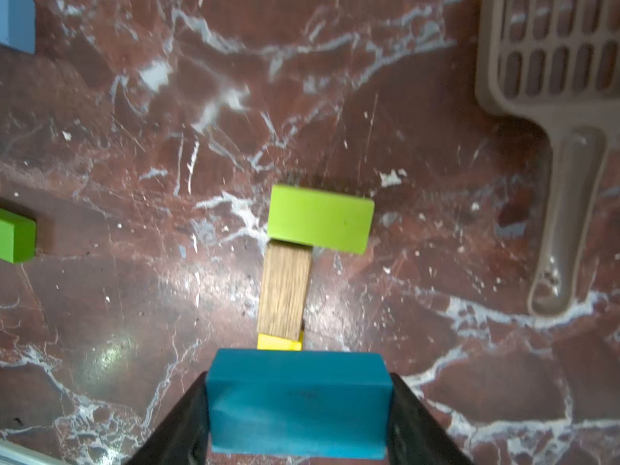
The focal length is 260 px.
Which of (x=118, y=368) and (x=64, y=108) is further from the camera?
(x=118, y=368)

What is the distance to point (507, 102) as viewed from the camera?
0.128 meters

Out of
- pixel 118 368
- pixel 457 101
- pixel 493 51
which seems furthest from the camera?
pixel 118 368

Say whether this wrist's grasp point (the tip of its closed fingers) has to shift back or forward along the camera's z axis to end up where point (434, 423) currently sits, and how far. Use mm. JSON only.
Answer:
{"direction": "back", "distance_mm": 24}

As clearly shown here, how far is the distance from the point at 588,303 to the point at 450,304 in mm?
79

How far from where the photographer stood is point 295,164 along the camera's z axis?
0.164 m

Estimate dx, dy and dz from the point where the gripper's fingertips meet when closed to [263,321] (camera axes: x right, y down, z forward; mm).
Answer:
(-27, 4, 78)

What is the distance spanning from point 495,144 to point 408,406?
14.3cm

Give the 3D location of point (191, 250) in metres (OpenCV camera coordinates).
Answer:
(-0.085, 0.012, 0.183)

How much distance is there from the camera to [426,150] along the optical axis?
15.7cm

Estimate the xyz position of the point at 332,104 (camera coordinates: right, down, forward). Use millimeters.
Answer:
(13, -71, 155)

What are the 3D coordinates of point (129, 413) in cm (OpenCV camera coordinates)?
(-15.9, 14.8, 22.0)

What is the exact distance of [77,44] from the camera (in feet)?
0.521

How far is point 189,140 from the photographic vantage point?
166 millimetres

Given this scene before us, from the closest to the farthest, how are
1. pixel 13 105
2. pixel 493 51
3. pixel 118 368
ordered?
pixel 493 51, pixel 13 105, pixel 118 368

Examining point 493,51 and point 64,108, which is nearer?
point 493,51

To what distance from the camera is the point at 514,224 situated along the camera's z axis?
16.2 centimetres

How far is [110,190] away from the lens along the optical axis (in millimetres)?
178

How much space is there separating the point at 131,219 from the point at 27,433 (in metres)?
0.246

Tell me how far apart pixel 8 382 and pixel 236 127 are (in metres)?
0.307

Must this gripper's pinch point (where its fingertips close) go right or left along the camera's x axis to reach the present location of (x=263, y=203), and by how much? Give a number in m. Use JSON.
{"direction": "left", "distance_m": 0.027}

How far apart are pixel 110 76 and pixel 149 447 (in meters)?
0.196

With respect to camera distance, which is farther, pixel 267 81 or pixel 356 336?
pixel 356 336

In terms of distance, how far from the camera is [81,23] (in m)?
0.156

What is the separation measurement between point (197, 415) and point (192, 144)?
145mm

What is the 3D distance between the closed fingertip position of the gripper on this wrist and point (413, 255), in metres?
0.109

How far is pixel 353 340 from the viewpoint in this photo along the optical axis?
0.613 feet
